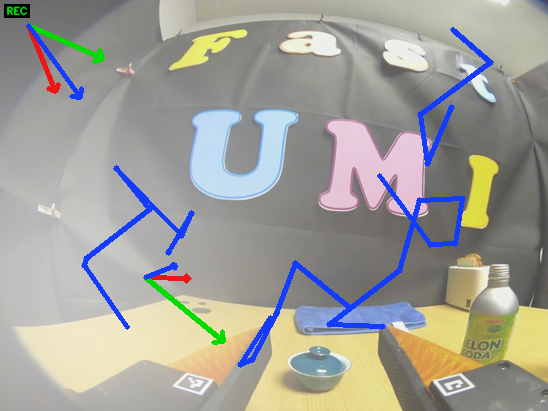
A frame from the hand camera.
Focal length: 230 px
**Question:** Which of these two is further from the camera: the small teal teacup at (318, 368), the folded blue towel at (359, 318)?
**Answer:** The folded blue towel

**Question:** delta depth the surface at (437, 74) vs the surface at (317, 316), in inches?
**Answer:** Approximately 5.5 inches

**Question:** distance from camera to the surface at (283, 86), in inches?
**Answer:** Approximately 28.3 inches

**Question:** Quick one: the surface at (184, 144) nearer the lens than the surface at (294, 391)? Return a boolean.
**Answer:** False

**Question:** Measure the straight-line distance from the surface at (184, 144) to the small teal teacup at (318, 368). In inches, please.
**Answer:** Approximately 29.5 inches

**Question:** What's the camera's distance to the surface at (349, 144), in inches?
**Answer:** Approximately 26.4 inches

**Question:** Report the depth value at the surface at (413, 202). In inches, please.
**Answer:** Approximately 25.1 inches

